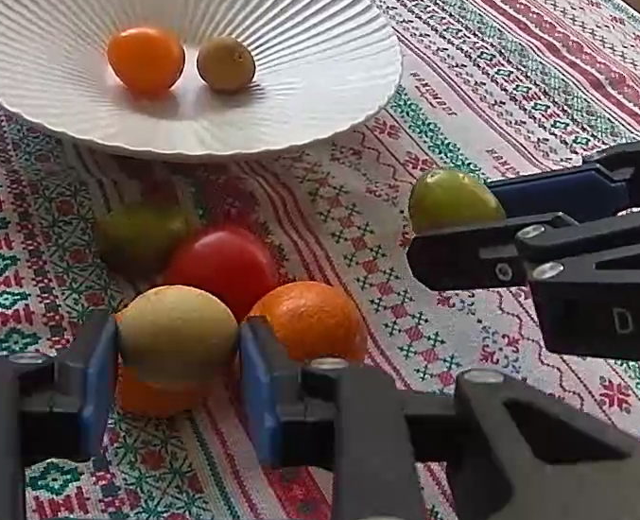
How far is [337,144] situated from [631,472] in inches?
10.44

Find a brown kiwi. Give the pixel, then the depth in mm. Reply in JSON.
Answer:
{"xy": [179, 332], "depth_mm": 144}

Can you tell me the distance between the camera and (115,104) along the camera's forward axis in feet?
0.986

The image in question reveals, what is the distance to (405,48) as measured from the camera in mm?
407

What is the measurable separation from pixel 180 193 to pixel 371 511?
0.716 feet

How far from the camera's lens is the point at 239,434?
21.5cm

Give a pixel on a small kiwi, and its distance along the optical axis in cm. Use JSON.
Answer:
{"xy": [227, 65], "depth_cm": 31.7}

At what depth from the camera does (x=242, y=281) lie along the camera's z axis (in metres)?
0.227

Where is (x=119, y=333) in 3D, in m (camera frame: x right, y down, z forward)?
(-0.041, 0.016, 0.143)

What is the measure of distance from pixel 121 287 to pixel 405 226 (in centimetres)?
11.7

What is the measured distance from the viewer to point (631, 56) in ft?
1.573

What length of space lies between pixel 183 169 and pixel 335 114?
67mm

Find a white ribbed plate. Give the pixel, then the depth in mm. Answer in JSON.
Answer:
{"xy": [8, 10], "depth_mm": 295}

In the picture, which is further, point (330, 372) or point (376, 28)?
point (376, 28)

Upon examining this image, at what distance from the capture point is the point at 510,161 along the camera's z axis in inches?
13.56

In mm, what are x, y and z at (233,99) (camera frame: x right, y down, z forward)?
(-40, -75, 323)

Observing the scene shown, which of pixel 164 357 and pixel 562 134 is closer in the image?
pixel 164 357

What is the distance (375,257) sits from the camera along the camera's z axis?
0.913ft

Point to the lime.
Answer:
(452, 197)

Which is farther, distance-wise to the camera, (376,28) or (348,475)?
(376,28)

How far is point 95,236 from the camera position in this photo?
237 mm
